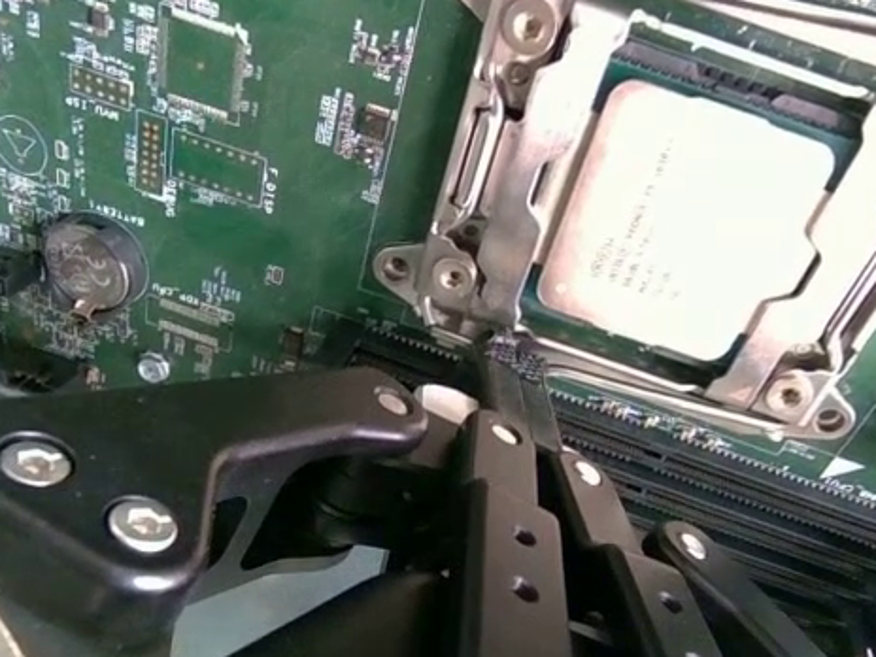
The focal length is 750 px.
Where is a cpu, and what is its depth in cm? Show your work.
Pixel: (690, 212)
Endpoints: (648, 345), (735, 109)
Size in the image = √((735 − 648)² + (345 − 109)²) = 252 px
Actual size ≈ 4.3 cm
Depth = focal length × actual size / size in the image = 750 × 4.3 / 252 = 12.8 cm
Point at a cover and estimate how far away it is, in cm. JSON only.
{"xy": [822, 338], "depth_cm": 14.0}
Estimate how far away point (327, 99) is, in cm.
13.8
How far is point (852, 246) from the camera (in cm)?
12.7
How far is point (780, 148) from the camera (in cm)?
11.9
